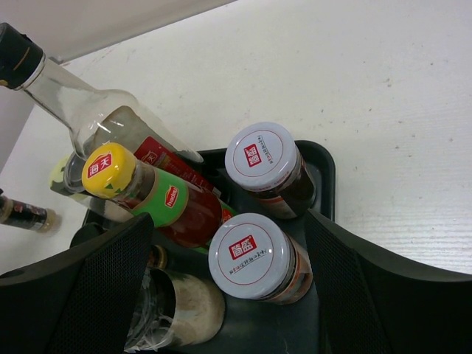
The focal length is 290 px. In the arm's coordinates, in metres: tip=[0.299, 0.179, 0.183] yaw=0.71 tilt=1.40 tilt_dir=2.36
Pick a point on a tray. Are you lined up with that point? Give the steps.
Tray: at (262, 327)
Spot straight below the gripper: (273, 249)
Gap right in the picture ≈ -0.048 m
Gap up in the picture ≈ -0.045 m
Picture right, in the arm's axes = (cos(yaw), sin(yaw)) = (cos(0.71), sin(0.71)) = (0.758, 0.652)
Picture up, in the arm's axes = (-sin(yaw), cos(yaw)) = (-0.652, 0.758)
Move = gap right × picture right + gap up × picture up = -0.048 × (0.758, 0.652) + (-0.045) × (-0.652, 0.758) = (-0.007, -0.065) m
Target = tip + move = (0.299, 0.179) + (-0.007, -0.065) = (0.292, 0.114) m
Distance to move = √((-0.007)² + (-0.065)²) = 0.065 m
Lined up (within 0.02 m)? 0.065 ≥ 0.02, so no
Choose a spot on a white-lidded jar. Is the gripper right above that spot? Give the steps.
White-lidded jar: at (258, 263)
Spot straight below the gripper: (273, 249)
Gap right in the picture ≈ -0.012 m
Gap up in the picture ≈ -0.008 m
Picture right, in the arm's axes = (cos(yaw), sin(yaw)) = (cos(0.71), sin(0.71)) = (0.758, 0.652)
Picture up, in the arm's axes = (-sin(yaw), cos(yaw)) = (-0.652, 0.758)
Move = gap right × picture right + gap up × picture up = -0.012 × (0.758, 0.652) + (-0.008) × (-0.652, 0.758) = (-0.004, -0.014) m
Target = tip + move = (0.299, 0.179) + (-0.004, -0.014) = (0.295, 0.165) m
Distance to move = √((-0.004)² + (-0.014)²) = 0.015 m
Lined up (within 0.02 m)? 0.015 < 0.02, so yes
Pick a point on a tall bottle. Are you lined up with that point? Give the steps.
Tall bottle: at (99, 117)
Spot straight below the gripper: (273, 249)
Gap right in the picture ≈ -0.091 m
Gap up in the picture ≈ 0.083 m
Picture right, in the arm's axes = (cos(yaw), sin(yaw)) = (cos(0.71), sin(0.71)) = (0.758, 0.652)
Picture up, in the arm's axes = (-sin(yaw), cos(yaw)) = (-0.652, 0.758)
Move = gap right × picture right + gap up × picture up = -0.091 × (0.758, 0.652) + 0.083 × (-0.652, 0.758) = (-0.123, 0.004) m
Target = tip + move = (0.299, 0.179) + (-0.123, 0.004) = (0.176, 0.183) m
Distance to move = √((-0.123)² + 0.004²) = 0.123 m
Lined up (within 0.02 m)? 0.123 ≥ 0.02, so no
